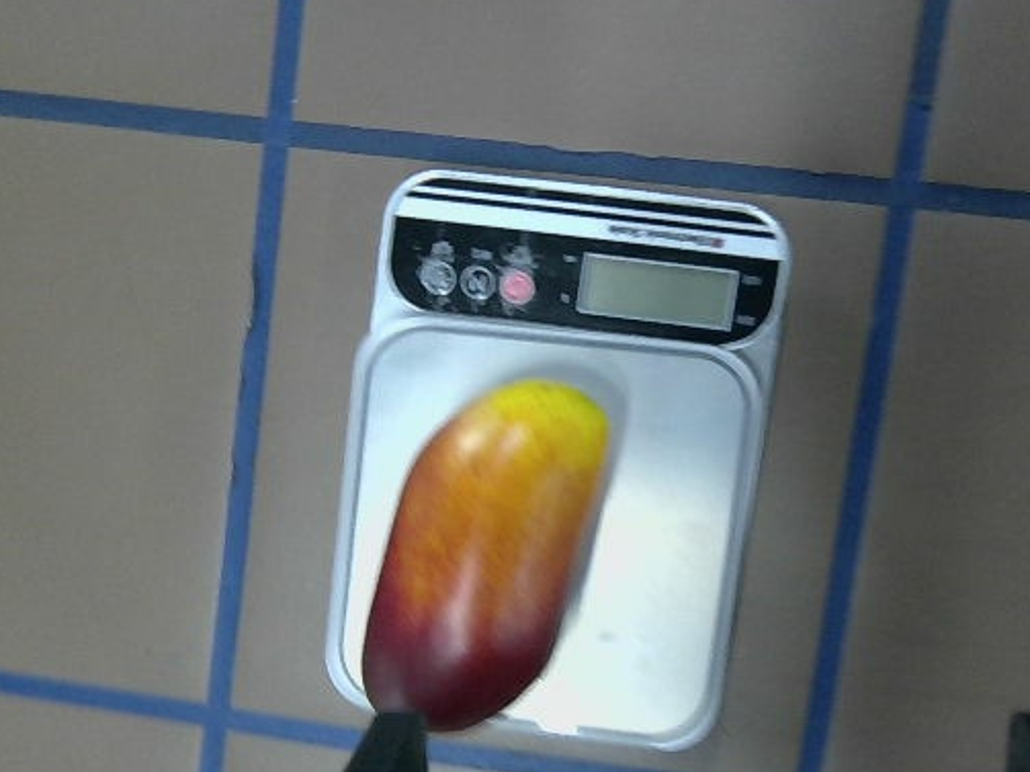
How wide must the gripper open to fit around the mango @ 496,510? 2.2 inches
